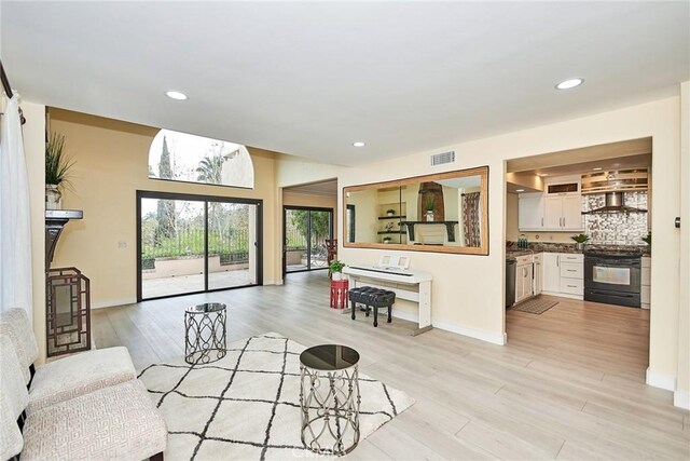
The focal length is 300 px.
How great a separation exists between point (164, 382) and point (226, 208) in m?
4.68

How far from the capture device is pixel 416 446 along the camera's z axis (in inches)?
77.1

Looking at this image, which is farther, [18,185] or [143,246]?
[143,246]

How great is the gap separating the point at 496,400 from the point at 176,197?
6.18m

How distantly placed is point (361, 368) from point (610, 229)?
6070 millimetres

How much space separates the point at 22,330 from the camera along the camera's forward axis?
1.87 metres

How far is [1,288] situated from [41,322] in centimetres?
76

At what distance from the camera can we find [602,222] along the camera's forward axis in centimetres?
610

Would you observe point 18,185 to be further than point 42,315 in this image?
No

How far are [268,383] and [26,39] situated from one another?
116 inches

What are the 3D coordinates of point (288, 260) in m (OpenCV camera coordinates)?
(-1.79, 0.96, 9.59)

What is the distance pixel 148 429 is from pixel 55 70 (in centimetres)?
249

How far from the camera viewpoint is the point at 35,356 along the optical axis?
1942 millimetres

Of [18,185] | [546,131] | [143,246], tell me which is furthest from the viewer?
[143,246]

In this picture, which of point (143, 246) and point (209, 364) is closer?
point (209, 364)

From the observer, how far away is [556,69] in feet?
7.05

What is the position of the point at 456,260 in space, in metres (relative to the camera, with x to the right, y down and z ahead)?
(1.54, 0.42, 4.20)

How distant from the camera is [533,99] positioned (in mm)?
2664

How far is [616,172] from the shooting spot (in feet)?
19.1

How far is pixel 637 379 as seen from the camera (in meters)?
2.80

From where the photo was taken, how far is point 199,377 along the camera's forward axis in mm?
2832

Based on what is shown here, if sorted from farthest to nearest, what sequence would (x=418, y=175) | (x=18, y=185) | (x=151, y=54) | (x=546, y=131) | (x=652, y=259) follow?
1. (x=418, y=175)
2. (x=546, y=131)
3. (x=652, y=259)
4. (x=18, y=185)
5. (x=151, y=54)

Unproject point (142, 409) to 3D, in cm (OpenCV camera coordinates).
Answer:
(-104, 92, 156)
